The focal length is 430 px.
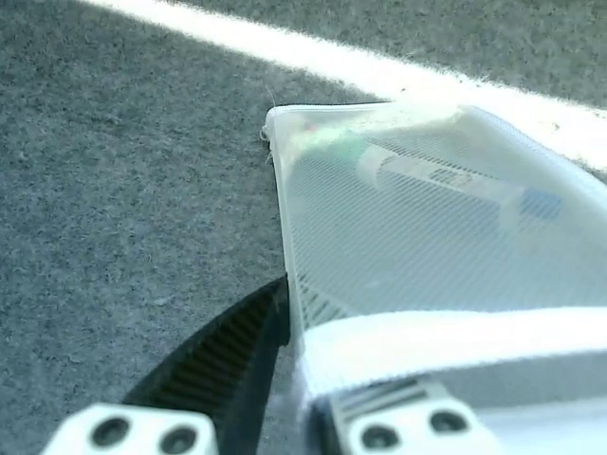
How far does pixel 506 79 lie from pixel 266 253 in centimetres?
22.5

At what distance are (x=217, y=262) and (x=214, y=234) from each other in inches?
0.81

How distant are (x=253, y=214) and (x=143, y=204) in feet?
0.264

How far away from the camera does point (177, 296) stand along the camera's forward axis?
0.316 meters

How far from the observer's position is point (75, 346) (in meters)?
0.313

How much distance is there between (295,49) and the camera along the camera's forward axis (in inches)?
12.58

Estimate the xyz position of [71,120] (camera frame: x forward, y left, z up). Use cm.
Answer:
(31.8, 17.1, 7.7)

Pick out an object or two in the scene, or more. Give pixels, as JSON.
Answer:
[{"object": "white marker", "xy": [437, 176]}]

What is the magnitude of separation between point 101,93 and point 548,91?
33.7cm

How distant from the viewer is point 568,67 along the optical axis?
325 millimetres

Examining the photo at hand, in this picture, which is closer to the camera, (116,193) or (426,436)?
(426,436)

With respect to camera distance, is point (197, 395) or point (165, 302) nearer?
point (197, 395)

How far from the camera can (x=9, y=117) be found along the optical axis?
12.40 inches

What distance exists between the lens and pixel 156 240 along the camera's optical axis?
1.031ft

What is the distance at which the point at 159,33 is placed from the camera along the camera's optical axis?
32.1cm

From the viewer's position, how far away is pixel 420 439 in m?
0.070

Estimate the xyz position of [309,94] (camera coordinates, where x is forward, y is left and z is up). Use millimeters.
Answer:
(323, -5, 99)
